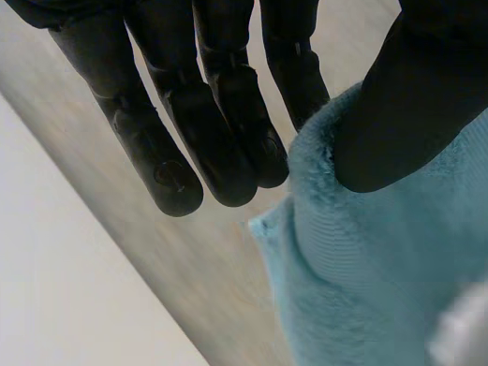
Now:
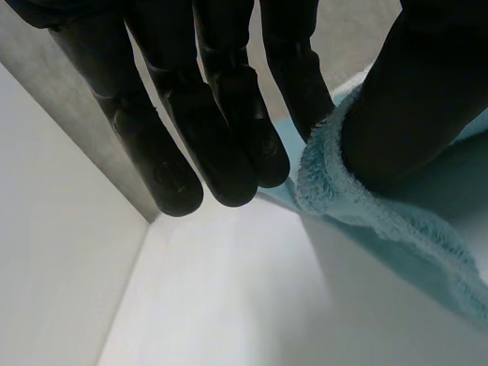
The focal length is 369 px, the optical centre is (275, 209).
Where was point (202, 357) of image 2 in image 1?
out of view
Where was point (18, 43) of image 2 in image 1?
[161, 262]
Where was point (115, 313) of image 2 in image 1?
out of view
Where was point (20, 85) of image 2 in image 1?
[158, 301]
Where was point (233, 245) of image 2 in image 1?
out of view
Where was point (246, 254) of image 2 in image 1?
out of view
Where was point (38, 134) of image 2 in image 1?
[172, 357]
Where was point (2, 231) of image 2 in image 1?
out of view
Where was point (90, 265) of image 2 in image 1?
out of view
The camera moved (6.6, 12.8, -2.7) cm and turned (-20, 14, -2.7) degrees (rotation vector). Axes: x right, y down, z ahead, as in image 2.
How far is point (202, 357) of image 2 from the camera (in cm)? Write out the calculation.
Same point in image 1: out of view, so can't triangulate
Estimated depth ≈ 26.9 cm
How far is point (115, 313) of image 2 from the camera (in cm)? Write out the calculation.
Same point in image 1: out of view, so can't triangulate
Estimated depth ≈ 43.6 cm
